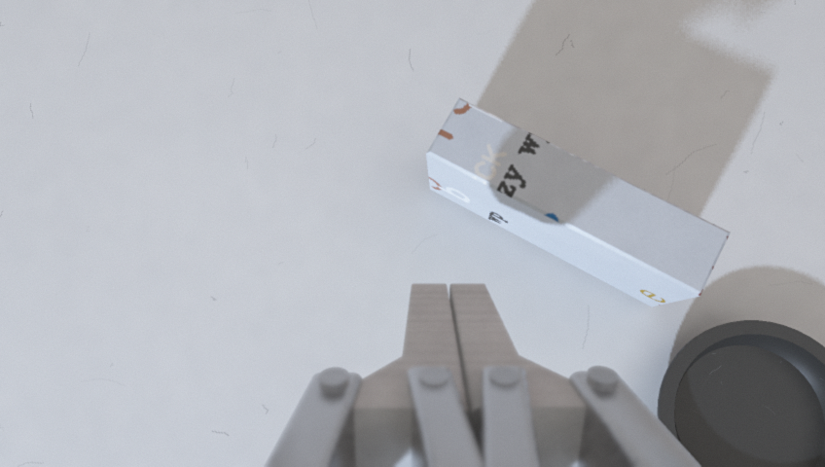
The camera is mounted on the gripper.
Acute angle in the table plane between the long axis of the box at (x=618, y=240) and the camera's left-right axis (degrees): 30°
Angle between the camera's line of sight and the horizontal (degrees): 77°
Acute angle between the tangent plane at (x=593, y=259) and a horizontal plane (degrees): 90°
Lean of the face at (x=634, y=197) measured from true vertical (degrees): 90°
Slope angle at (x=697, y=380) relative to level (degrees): 0°
